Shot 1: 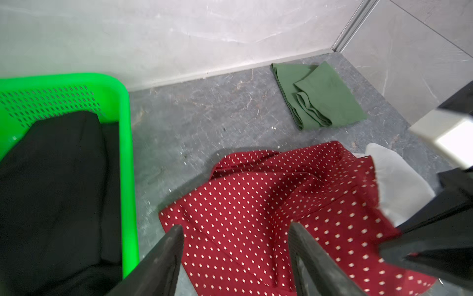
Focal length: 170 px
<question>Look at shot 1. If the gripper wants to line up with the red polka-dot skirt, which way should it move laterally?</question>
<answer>Right.</answer>
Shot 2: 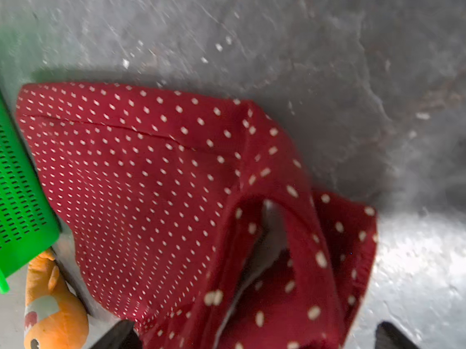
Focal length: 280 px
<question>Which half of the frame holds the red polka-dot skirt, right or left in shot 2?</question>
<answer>Left.</answer>
